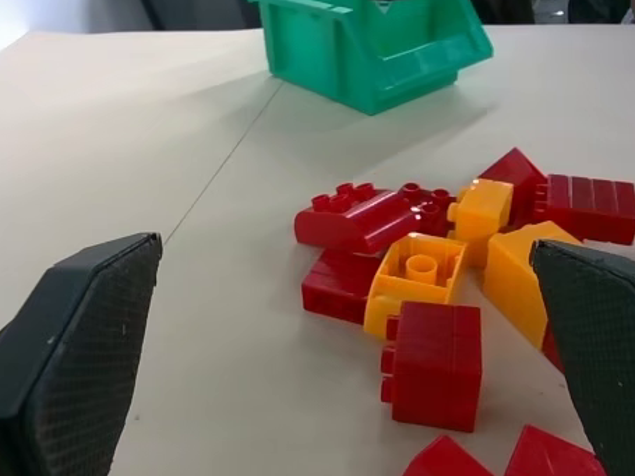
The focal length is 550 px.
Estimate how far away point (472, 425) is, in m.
0.211
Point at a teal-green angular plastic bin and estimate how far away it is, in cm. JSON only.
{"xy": [369, 55], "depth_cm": 46.4}
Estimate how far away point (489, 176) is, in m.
0.325
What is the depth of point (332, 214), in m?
0.291
